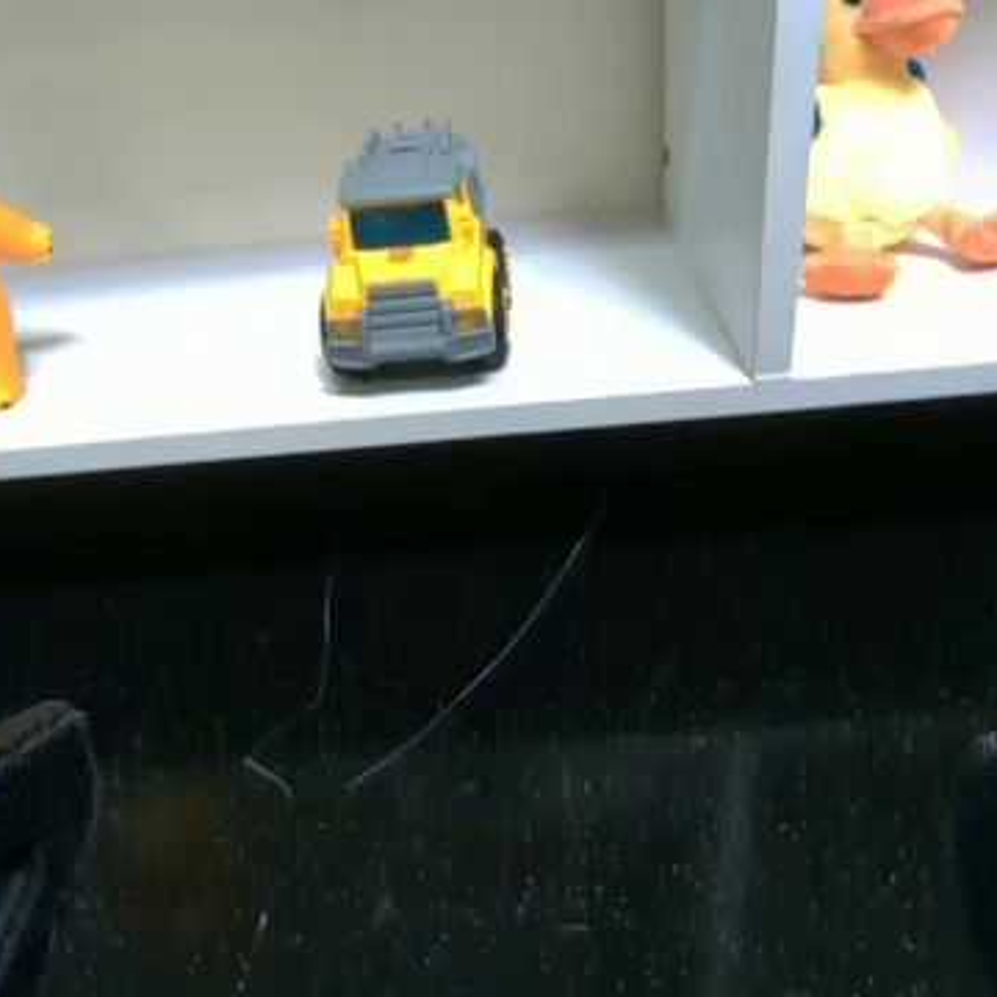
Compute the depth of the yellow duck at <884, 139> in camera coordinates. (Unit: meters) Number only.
0.343
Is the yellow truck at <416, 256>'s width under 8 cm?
Yes.
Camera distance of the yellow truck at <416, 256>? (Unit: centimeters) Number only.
30.9
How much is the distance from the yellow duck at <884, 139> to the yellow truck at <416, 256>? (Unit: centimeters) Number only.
18.9
